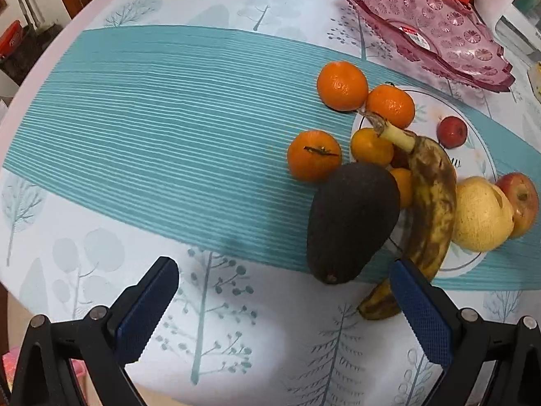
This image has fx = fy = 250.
The avocado: how long?
a: 8 cm
b: 4 cm
Answer:
a: 8 cm
What's the z-distance of the banana from the camera?
a: 28 cm
b: 15 cm
Answer:
b: 15 cm
